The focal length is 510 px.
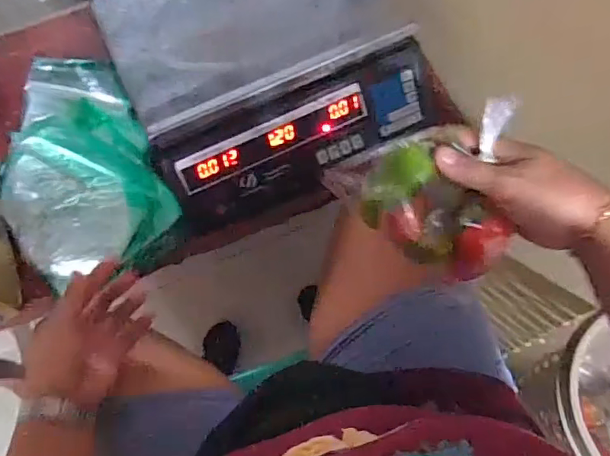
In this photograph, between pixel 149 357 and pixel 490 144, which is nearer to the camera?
pixel 490 144

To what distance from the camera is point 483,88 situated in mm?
701

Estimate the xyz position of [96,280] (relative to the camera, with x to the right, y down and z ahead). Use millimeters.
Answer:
(-198, 51, 480)

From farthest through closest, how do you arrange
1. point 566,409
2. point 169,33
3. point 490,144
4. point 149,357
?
point 169,33
point 566,409
point 149,357
point 490,144

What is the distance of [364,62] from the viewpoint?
63.0 centimetres

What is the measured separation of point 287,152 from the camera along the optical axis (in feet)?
2.083

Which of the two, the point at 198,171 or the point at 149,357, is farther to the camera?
the point at 198,171

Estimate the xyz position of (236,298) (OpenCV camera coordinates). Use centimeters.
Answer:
(-14.6, 15.4, 107.7)

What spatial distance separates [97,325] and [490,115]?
382 millimetres

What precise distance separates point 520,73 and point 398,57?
6.00 inches

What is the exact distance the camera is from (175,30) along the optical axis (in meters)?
0.646

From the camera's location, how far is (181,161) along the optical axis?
60.1 centimetres

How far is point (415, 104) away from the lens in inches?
25.97

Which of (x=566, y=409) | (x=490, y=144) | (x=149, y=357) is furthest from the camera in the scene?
(x=566, y=409)

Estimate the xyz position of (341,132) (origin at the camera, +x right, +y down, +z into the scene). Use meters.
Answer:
(0.045, -0.116, 0.646)

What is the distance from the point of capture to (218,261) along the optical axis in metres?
1.062

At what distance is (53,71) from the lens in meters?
0.728

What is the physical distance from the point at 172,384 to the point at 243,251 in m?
0.597

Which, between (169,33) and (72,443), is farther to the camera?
(169,33)

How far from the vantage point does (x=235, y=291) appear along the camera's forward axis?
1.076 m

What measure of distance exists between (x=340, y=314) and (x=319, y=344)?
0.043 metres

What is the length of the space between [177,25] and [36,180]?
0.856ft

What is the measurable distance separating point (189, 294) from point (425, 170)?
0.745 metres
